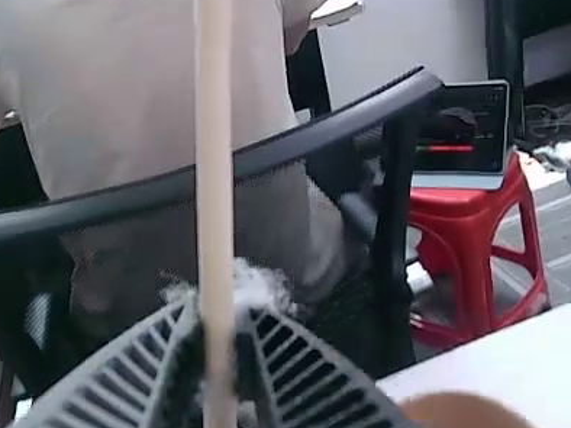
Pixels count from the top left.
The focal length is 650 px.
(1) how far is it the wooden chopstick located at [212, 129] to point [238, 350]
(Unit: meters) Leave out the unit.
Solution: 0.04
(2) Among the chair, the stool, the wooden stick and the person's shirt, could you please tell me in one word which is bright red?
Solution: Stool
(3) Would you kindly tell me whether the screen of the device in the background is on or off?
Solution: It is on.
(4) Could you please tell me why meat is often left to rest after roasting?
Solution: Resting helps the meat keep its juices when it is sliced.
(5) How much distance separates the camera from point [392, 23]? (Unit: meters) Leave out the unit.
Solution: 2.19
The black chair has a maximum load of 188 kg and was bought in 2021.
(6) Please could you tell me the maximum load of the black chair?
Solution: 188 kg
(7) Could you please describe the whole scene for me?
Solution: A pale wooden stick stands upright in front of the camera, above the ribbed fingers of a gripper, with some white fluffy material near it. Behind it, a person in a light-coloured top sits in a black mesh-backed chair. To the right, a device with a lit screen rests on a red plastic stool, and part of a white surface shows at the lower right.
